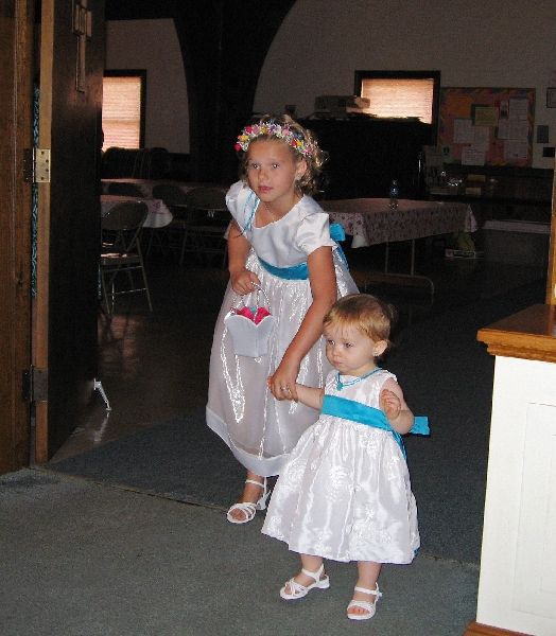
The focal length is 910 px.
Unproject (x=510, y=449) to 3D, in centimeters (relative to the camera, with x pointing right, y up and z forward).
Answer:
(46, -26, 181)

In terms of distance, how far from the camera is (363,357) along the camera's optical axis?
2121mm

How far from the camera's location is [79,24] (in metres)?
3.08

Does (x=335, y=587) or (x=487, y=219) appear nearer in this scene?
(x=335, y=587)

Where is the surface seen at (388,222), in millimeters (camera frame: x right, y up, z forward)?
(834, 723, 6863)

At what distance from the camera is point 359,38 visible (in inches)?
452

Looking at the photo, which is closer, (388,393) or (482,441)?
(388,393)

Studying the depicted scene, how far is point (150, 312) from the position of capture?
6.43m

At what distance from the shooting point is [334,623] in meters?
2.09

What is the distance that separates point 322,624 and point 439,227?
19.8 feet

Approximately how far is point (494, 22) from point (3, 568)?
9888 millimetres

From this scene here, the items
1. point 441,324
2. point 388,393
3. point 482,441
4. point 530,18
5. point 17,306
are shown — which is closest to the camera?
point 388,393

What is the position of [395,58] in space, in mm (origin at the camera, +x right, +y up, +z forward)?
(1449, 3207, 11273)

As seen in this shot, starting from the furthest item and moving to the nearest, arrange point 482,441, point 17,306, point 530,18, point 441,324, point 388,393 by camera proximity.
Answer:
1. point 530,18
2. point 441,324
3. point 482,441
4. point 17,306
5. point 388,393

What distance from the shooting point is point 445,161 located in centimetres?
1127

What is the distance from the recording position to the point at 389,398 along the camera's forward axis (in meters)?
2.07

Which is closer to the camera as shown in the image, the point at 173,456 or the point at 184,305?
the point at 173,456

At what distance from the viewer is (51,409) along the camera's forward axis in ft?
10.2

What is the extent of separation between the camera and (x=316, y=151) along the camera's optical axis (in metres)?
2.51

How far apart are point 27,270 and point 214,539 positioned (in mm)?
1103

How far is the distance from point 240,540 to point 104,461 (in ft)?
2.71

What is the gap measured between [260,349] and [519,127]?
899 centimetres

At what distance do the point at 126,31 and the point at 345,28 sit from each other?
3.22 meters
